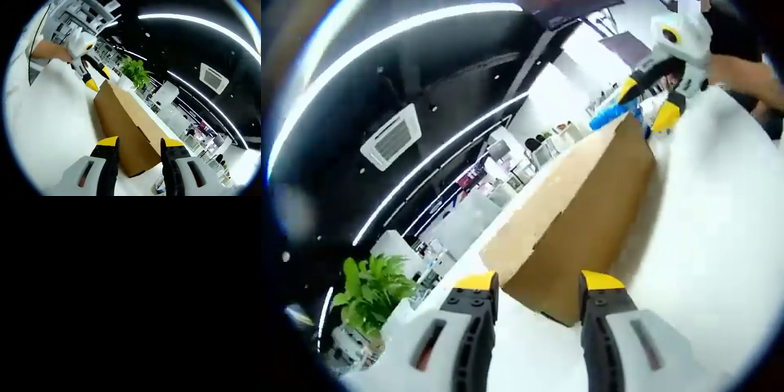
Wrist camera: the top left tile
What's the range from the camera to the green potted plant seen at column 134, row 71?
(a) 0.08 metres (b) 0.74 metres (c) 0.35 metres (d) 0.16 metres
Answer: b
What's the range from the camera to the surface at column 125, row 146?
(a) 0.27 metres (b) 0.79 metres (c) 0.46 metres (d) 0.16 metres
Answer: d
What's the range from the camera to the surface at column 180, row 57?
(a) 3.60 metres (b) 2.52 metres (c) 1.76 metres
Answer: b
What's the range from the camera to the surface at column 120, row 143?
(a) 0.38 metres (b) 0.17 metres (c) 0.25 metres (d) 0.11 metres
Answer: b
